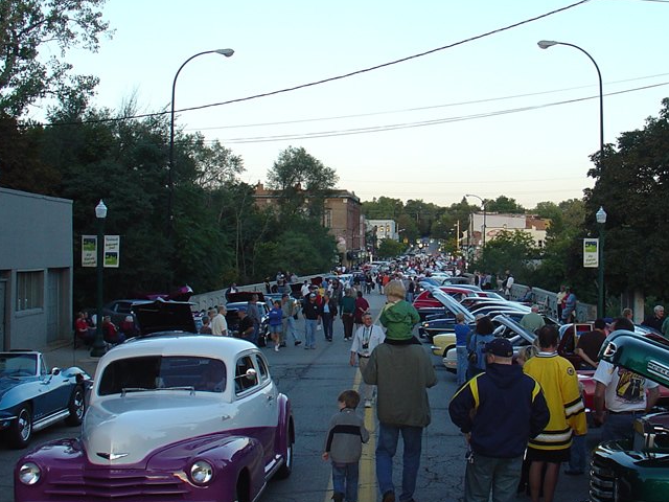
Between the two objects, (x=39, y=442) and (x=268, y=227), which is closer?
(x=39, y=442)

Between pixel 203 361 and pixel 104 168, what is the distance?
30.0m

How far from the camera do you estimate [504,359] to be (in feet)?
23.5

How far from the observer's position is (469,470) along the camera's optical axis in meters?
7.09

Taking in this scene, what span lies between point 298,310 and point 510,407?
28316mm

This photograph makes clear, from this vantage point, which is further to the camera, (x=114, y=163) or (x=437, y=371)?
(x=114, y=163)

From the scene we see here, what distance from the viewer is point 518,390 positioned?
705 centimetres

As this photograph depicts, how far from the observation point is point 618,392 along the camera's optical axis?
8919mm

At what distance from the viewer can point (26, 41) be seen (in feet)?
151

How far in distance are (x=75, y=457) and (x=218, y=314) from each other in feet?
45.1

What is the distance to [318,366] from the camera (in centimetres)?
2275

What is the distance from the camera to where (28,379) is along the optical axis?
1362 centimetres

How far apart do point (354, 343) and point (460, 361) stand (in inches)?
162

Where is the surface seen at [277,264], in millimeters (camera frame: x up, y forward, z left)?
(-992, 71448, 4329)

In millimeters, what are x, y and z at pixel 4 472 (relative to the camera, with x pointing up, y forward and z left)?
(-2611, 11263, 3891)

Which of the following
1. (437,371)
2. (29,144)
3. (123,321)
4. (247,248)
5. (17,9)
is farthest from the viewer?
(247,248)

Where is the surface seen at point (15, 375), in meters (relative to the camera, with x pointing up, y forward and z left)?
(-1.81, 13.82, 4.64)

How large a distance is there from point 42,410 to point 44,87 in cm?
3563

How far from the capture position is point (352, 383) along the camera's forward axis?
19.0 meters

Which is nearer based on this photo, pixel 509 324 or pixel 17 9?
pixel 509 324

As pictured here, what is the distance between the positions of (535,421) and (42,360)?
952 cm

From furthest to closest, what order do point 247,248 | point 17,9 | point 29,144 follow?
point 247,248, point 17,9, point 29,144

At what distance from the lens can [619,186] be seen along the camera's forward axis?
33.3 meters
